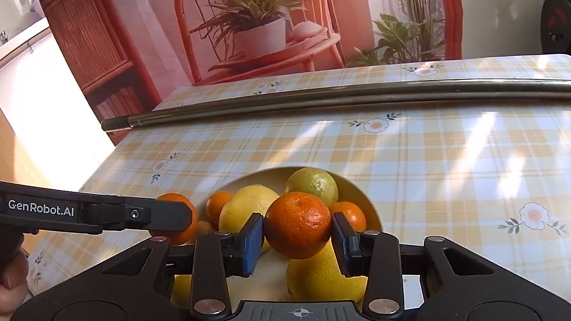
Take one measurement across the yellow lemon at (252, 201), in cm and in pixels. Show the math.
Physical span ≈ 5.1 cm
Opposite edges: (218, 223), (271, 190)
Span in the image = √((271 - 218)² + (223 - 190)²) = 62 px
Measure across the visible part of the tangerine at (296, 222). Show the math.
Physical span ≈ 3.0 cm
Opposite edges: (294, 258), (299, 192)
Span in the image = √((299 - 294)² + (258 - 192)²) = 66 px
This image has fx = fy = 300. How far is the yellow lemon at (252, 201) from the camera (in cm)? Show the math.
Depth = focal length · physical span / span in the image = 300 · 5.1 / 62 = 24.7 cm
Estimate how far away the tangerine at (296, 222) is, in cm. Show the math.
Depth = focal length · physical span / span in the image = 300 · 3.0 / 66 = 13.6 cm
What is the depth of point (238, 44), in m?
0.728
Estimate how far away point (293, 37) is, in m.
0.755
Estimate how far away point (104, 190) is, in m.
0.418
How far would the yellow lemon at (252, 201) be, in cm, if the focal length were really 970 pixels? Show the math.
Depth = focal length · physical span / span in the image = 970 · 5.1 / 62 = 79.8 cm
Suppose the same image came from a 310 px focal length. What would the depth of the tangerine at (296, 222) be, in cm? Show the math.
Depth = focal length · physical span / span in the image = 310 · 3.0 / 66 = 14.1 cm
